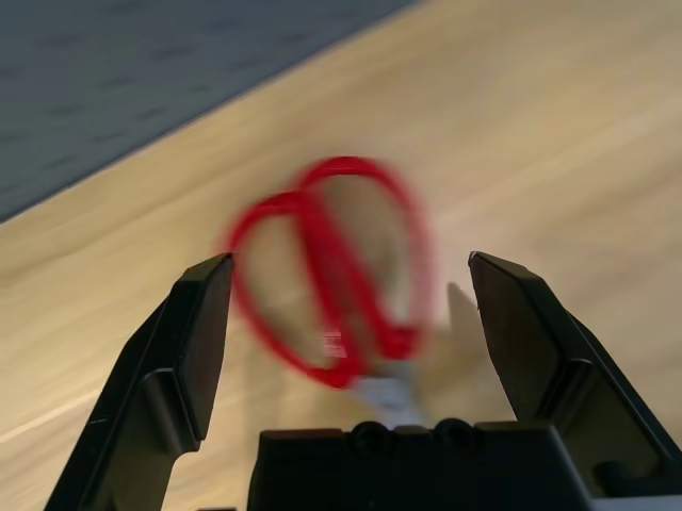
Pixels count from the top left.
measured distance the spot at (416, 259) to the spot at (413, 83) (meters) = 0.081
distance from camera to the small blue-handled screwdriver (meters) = not in the image
